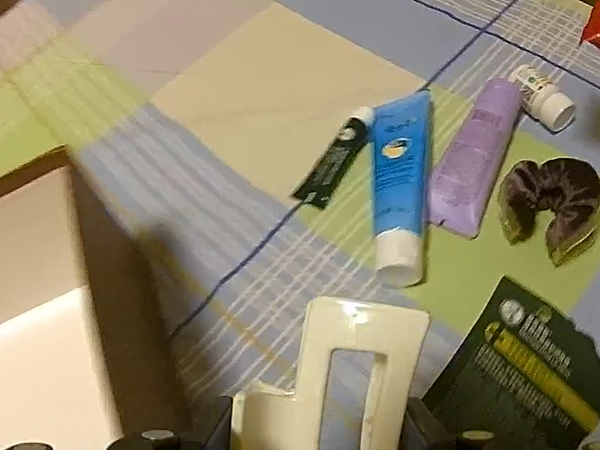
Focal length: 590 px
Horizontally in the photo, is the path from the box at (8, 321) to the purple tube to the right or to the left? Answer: Right
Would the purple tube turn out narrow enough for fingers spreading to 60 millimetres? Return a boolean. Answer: True
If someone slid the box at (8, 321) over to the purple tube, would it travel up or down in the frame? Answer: Up
